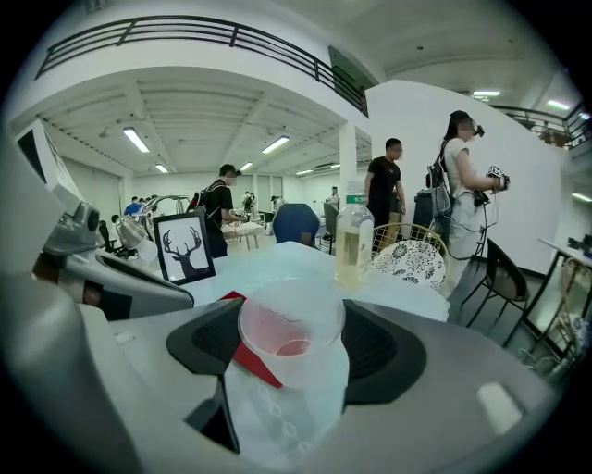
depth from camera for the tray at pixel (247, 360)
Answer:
0.146 metres.
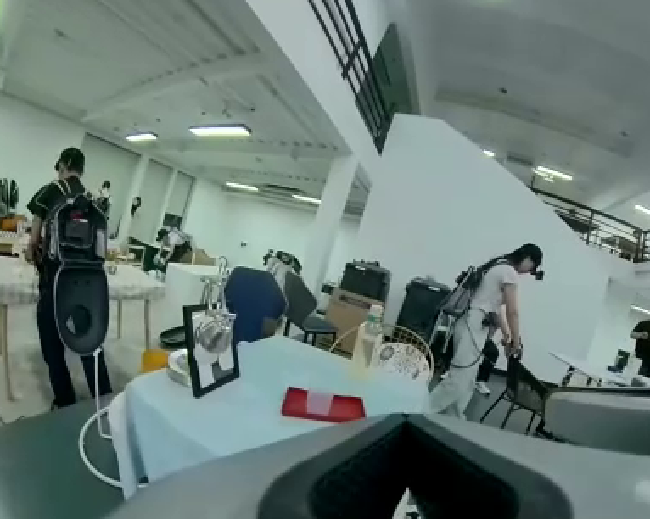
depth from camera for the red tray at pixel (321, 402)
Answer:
0.538 metres.
